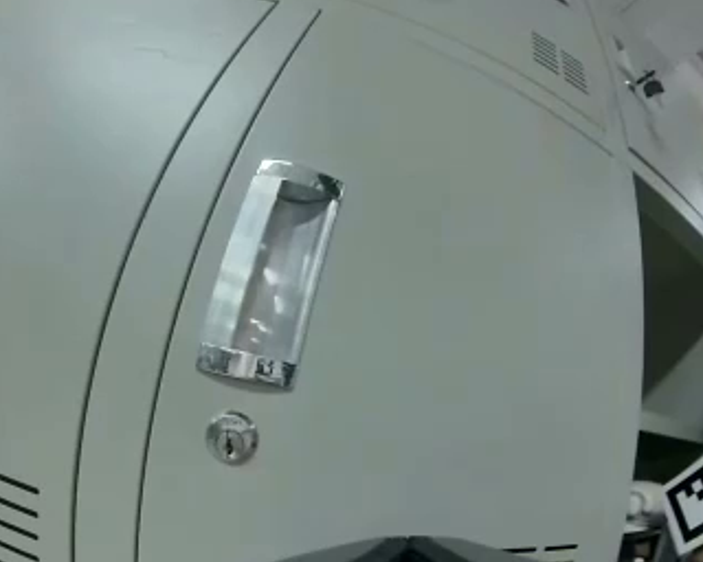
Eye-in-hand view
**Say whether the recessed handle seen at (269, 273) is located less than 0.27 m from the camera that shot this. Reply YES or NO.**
YES

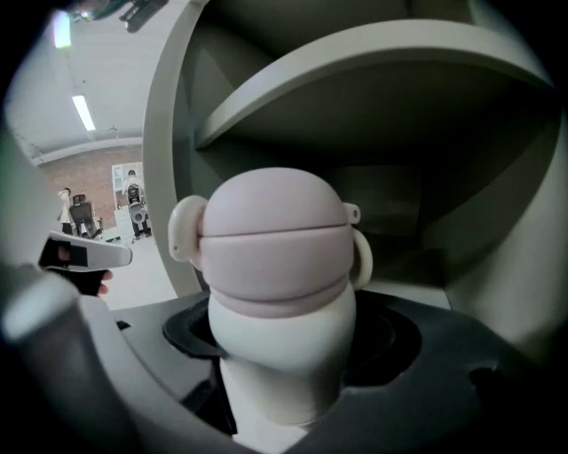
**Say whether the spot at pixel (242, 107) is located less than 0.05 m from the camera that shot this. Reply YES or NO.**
NO

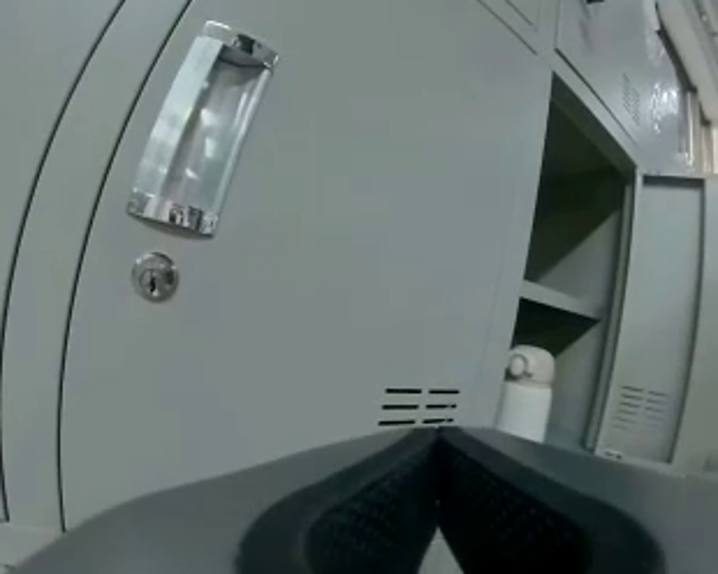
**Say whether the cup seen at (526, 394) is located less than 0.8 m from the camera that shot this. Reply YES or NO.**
YES

